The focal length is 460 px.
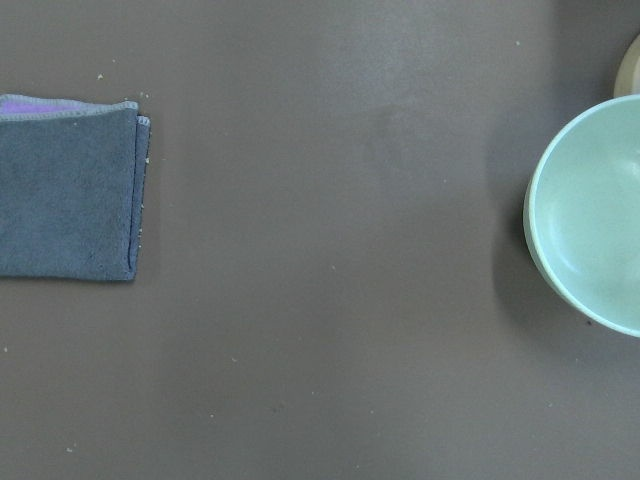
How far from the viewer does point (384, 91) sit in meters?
0.33

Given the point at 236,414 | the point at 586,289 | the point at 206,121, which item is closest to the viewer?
the point at 586,289

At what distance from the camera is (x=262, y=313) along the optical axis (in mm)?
318

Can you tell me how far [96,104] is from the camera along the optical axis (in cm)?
33.6

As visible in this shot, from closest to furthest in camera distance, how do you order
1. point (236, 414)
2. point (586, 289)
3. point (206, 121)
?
point (586, 289) < point (236, 414) < point (206, 121)

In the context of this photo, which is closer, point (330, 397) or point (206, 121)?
point (330, 397)

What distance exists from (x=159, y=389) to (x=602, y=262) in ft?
1.01

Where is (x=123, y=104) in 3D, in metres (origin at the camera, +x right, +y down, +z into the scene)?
(-0.139, -0.095, 0.326)

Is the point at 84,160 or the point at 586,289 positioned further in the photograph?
the point at 84,160

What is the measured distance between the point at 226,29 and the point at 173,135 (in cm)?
8.7

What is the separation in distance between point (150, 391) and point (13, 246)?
140 mm

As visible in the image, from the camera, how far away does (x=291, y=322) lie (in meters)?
0.32

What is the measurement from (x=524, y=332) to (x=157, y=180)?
273 millimetres

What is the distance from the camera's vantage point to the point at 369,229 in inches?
12.51

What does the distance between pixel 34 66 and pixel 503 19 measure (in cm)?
34.6

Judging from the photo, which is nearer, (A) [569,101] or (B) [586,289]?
(B) [586,289]

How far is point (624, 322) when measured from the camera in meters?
0.25

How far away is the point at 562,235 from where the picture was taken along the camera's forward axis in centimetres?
30.2

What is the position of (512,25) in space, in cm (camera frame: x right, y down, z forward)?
(13.4, -14.9, 32.3)

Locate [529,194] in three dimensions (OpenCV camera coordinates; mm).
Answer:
(115, -24, 255)

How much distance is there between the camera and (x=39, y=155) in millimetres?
331

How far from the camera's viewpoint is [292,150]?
327 mm

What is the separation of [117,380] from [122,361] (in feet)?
0.04
